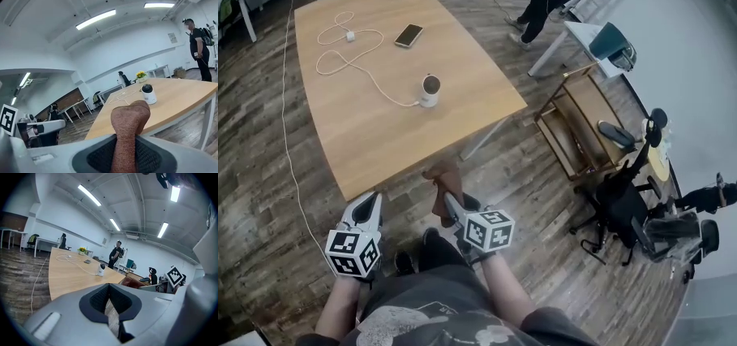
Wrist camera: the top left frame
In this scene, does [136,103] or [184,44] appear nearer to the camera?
[136,103]

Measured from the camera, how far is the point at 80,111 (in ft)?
13.00

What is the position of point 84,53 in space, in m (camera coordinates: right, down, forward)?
(-1.192, -1.563, 3.533)

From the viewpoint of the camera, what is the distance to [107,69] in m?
3.49

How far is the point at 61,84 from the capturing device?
390.3cm

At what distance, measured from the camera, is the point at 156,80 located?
33.05 inches

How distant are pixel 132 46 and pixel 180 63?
2.66 meters

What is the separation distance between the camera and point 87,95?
3.75 meters

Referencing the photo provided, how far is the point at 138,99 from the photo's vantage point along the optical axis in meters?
0.53

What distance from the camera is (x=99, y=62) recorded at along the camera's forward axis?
11.479 ft

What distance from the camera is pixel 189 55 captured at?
2505 mm

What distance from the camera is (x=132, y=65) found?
3.33 metres

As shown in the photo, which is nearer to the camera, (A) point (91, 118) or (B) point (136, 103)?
(B) point (136, 103)

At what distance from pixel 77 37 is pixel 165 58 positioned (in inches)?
162.82

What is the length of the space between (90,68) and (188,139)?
3.89 metres

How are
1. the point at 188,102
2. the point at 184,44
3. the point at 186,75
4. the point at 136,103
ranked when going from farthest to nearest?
the point at 184,44 → the point at 186,75 → the point at 188,102 → the point at 136,103

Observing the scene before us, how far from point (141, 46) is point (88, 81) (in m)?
2.97

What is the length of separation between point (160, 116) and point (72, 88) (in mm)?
4170

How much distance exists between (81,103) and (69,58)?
7.462ft

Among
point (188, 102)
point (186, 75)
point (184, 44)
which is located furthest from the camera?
point (184, 44)

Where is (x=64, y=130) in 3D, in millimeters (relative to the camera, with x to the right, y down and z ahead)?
(-2067, 1867, 2925)

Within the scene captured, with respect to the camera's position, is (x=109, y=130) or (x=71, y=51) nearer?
(x=109, y=130)

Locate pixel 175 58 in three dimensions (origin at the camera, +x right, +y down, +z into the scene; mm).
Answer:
(3253, -1584, 2841)
